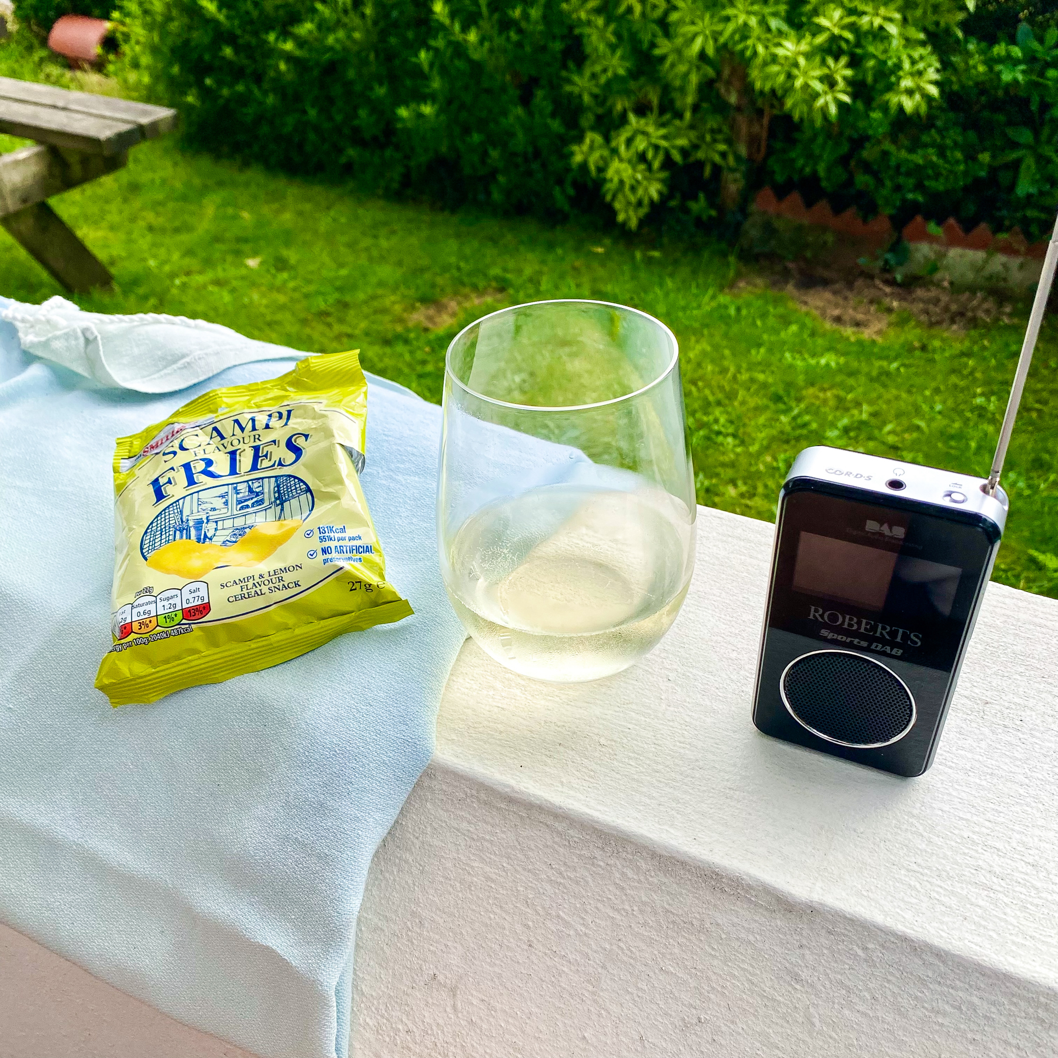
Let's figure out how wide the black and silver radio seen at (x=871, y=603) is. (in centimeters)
approximately 6.3 centimeters

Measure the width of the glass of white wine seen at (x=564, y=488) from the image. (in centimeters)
approximately 8.3 centimeters

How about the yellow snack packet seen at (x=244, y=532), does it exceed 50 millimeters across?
yes

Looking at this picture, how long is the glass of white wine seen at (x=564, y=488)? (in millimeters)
approximately 126 millimeters

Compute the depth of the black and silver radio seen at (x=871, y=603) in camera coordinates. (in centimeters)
approximately 47.3 centimeters

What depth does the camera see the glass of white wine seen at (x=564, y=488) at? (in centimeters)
approximately 52.4 centimeters

